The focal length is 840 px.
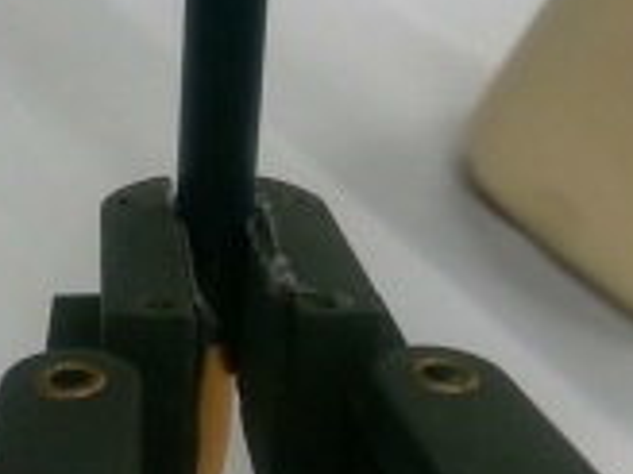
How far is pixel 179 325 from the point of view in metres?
0.079

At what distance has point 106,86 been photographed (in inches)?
8.22

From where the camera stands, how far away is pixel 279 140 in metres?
0.222

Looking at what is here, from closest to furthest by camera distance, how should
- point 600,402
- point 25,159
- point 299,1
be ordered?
point 25,159
point 600,402
point 299,1

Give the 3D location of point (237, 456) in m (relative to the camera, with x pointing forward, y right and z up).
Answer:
(0.151, -0.015, -0.040)

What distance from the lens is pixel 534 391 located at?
19.8cm

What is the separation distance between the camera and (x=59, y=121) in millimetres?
193

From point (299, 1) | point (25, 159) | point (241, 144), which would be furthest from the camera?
point (299, 1)

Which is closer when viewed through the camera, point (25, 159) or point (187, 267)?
point (187, 267)

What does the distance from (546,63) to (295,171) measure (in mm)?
62

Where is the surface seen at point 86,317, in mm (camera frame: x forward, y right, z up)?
(88, -25, -9)

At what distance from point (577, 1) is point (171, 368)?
0.505 feet

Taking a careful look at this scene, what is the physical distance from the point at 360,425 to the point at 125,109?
14.5 cm

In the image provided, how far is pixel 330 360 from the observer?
8.1 cm

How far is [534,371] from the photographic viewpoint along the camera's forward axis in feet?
0.663

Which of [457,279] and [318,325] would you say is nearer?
[318,325]

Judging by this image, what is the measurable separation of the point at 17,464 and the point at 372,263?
5.88 inches

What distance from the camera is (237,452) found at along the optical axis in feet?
0.498

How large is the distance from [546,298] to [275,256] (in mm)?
143

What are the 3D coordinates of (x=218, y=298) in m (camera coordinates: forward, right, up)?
(0.105, -0.012, -0.008)

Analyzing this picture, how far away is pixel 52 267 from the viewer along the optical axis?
164 mm

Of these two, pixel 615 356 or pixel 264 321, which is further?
pixel 615 356

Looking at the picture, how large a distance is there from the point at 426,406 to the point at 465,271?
0.479 ft
